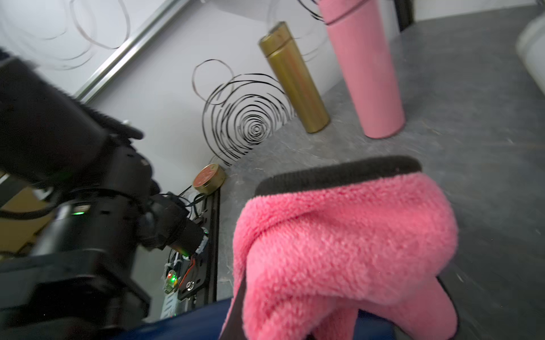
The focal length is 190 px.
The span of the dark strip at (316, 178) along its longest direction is 5.4 cm.
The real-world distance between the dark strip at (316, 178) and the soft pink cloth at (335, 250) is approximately 2.1 cm.
